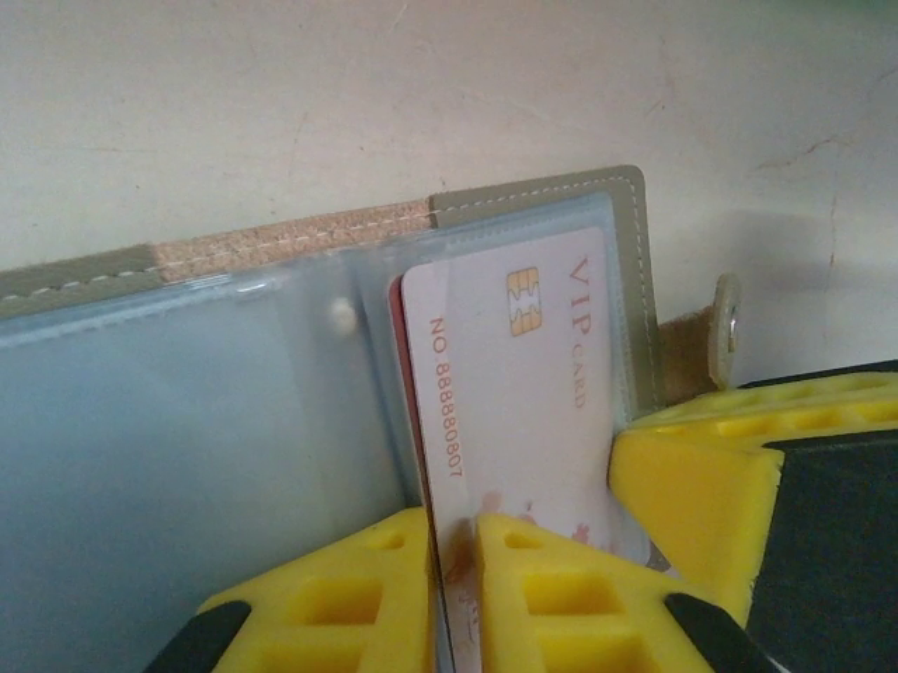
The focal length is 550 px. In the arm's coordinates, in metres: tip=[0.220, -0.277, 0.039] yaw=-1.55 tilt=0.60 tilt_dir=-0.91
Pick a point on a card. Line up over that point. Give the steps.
Card: pixel (519, 380)
Going straight down, the gripper lands at: (451, 534)
Error right in the picture ≈ 0.018 m
Error up in the picture ≈ 0.025 m
Picture right, in the arm's axes = (cos(yaw), sin(yaw)) = (cos(-1.55), sin(-1.55)) = (0.021, -1.000)
Picture up, in the arm's axes = (-sin(yaw), cos(yaw)) = (1.000, 0.021)
Move = error right × picture right + error up × picture up = 0.018 × (0.021, -1.000) + 0.025 × (1.000, 0.021) = (0.025, -0.017) m
Goal = tip + move = (0.220, -0.277) + (0.025, -0.017) = (0.245, -0.294) m
Length of the move = √(0.025² + (-0.017)²) = 0.030 m
Lined up before moving (within 0.02 m)? 0.030 ≥ 0.02, so no
